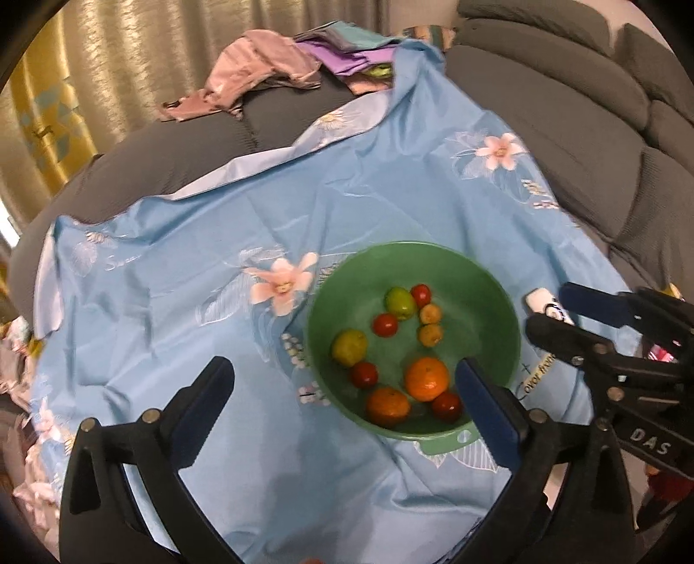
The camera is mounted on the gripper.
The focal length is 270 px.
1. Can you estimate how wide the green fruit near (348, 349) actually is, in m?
I'd estimate 0.037 meters.
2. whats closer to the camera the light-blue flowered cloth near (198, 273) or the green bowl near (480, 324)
The nearer one is the green bowl.
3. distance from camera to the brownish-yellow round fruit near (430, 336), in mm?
282 millimeters from the camera.
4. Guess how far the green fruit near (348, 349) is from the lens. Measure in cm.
26.7 centimeters or so.
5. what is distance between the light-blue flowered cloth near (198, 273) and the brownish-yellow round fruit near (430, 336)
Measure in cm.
I get 35.0 centimeters.
